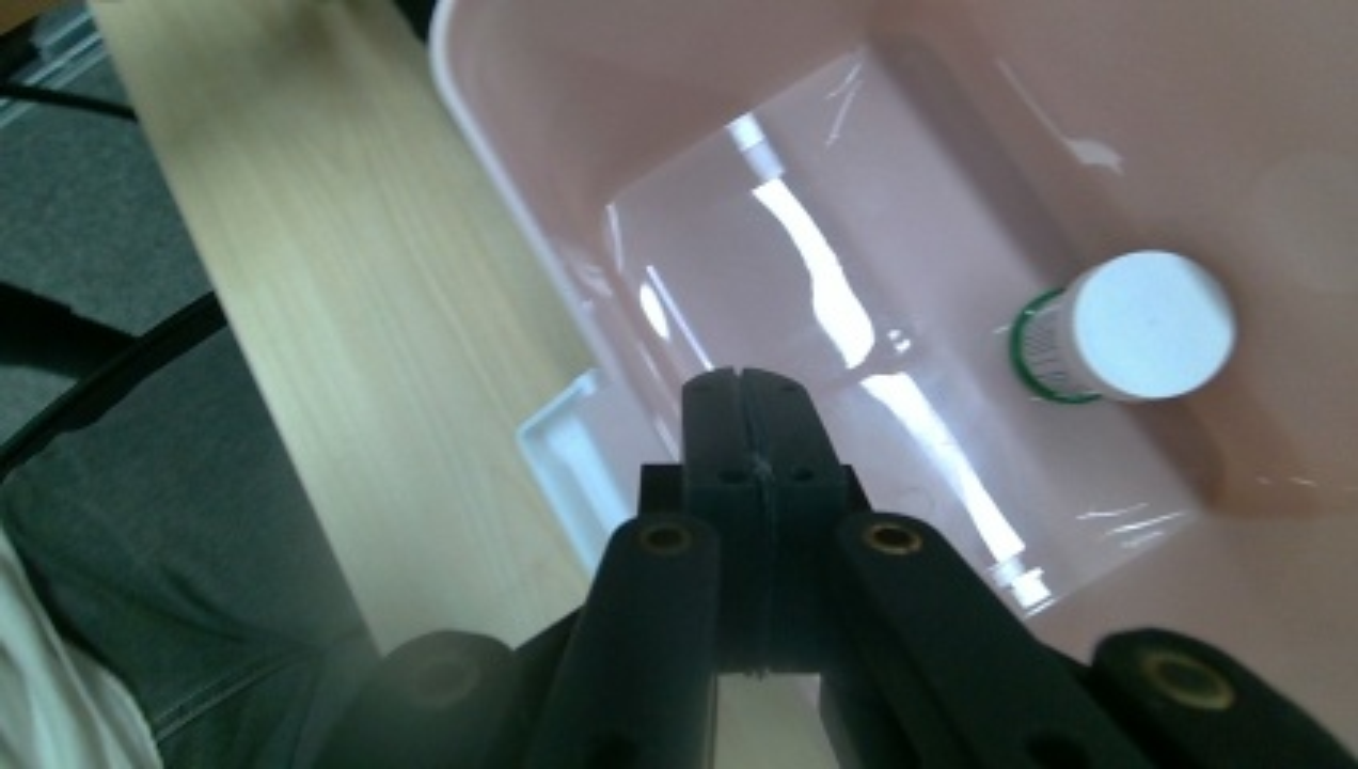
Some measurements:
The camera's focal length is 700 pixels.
<question>how big is the small bottle seen at (1141, 322) lengthwise
A) 14.2 cm B) 62.9 cm C) 6.7 cm D) 29.9 cm</question>
<answer>C) 6.7 cm</answer>
<question>depth of the small bottle seen at (1141, 322)
A) 32.9 cm B) 18.6 cm</question>
<answer>B) 18.6 cm</answer>
<question>9 cm wide hole, the small bottle seen at (1141, 322) pass or not
A) No B) Yes</question>
<answer>B) Yes</answer>
